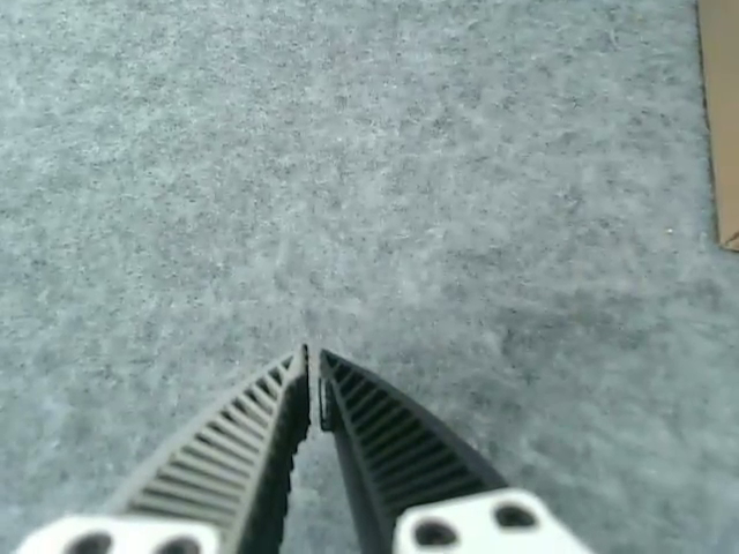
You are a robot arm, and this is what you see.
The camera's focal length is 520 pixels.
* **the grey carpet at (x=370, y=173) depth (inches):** 7.9
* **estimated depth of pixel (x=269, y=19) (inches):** 8.8
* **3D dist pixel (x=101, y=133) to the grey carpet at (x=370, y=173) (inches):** 4.2
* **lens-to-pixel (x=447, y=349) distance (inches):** 7.0
